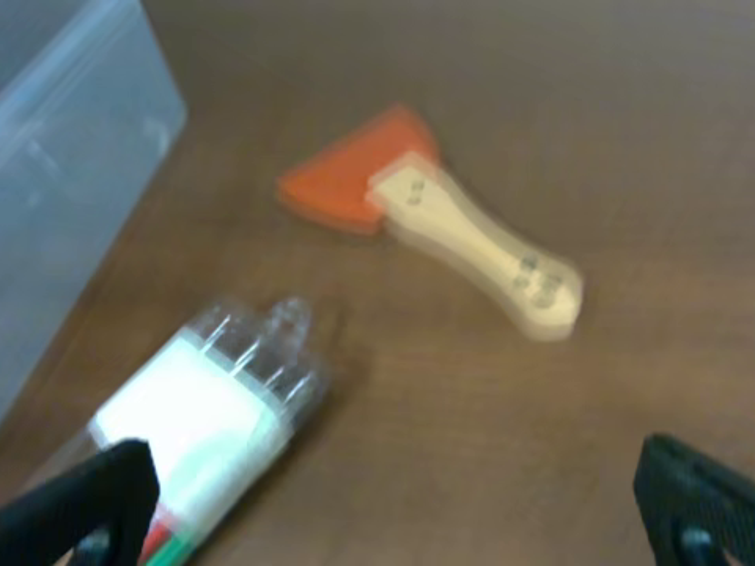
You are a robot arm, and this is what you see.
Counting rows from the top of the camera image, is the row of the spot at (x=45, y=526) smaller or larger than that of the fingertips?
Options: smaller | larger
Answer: larger
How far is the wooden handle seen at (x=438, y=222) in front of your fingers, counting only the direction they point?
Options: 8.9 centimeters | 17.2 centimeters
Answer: 17.2 centimeters
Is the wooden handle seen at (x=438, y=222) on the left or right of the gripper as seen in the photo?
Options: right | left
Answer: right
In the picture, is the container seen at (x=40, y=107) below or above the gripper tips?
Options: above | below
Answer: above
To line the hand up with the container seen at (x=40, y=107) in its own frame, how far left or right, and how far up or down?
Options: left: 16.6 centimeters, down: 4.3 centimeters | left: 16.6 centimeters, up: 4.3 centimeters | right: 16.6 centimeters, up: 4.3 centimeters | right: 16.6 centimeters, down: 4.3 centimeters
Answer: left: 16.6 centimeters, up: 4.3 centimeters
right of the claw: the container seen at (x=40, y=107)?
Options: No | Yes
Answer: No
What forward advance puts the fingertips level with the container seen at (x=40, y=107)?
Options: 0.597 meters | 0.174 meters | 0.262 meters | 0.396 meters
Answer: 0.174 meters
